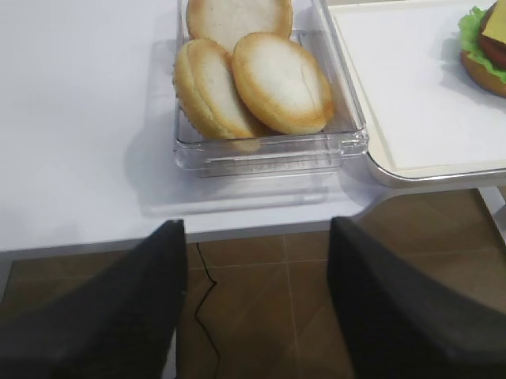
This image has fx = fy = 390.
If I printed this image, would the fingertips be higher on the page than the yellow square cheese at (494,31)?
no
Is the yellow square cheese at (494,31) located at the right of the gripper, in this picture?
yes
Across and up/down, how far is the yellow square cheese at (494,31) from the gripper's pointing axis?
right by 20.7 cm / up by 6.0 cm
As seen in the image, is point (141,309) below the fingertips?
yes
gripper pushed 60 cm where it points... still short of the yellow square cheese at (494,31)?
no
